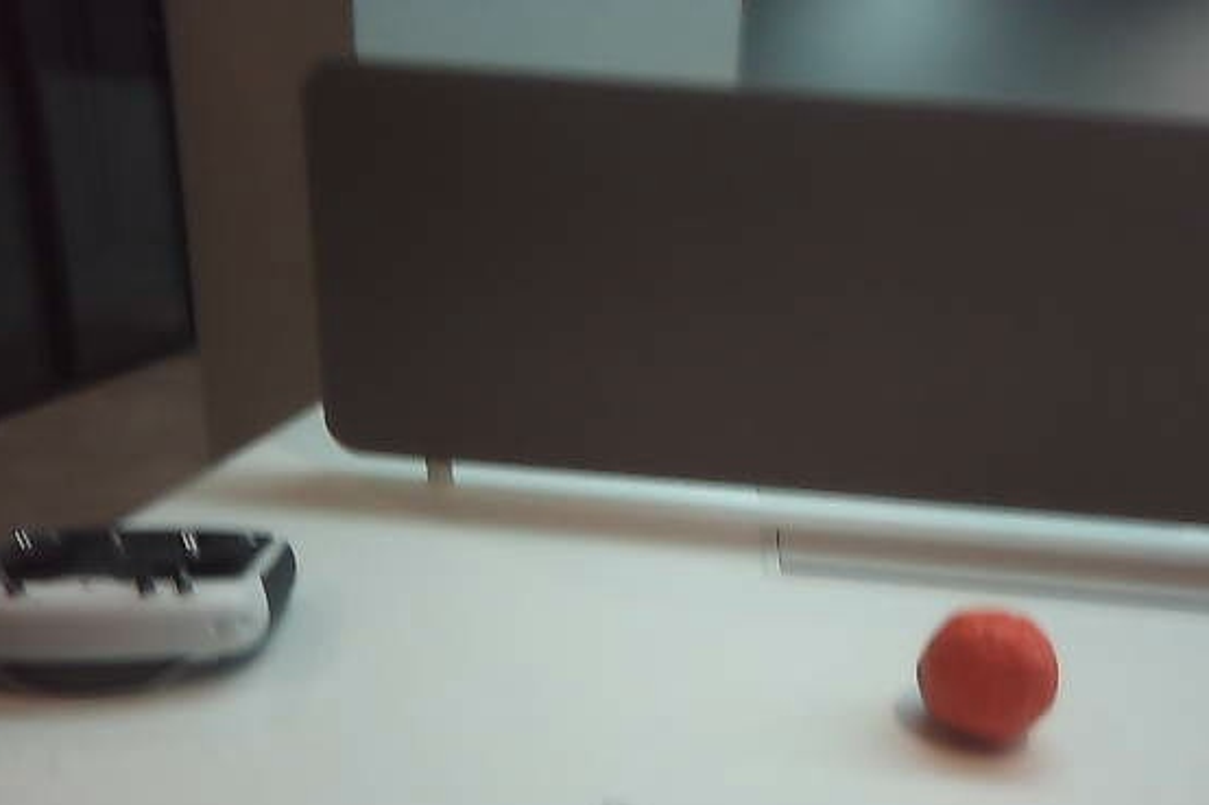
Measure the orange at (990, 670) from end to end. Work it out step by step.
Physical size ≈ 7.2 cm
Opposite edges: (960, 732), (1019, 615)
Apparent size = √((1019 - 960)² + (732 - 615)²) = 131 px
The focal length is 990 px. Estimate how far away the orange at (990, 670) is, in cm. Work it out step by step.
Depth = focal length · physical size / apparent size = 990 · 7.2 / 131 = 54.4 cm
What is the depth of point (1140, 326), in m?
0.805
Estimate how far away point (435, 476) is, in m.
0.922
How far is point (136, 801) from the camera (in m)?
0.465
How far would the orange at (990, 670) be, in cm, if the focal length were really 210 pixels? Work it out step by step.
Depth = focal length · physical size / apparent size = 210 · 7.2 / 131 = 11.5 cm
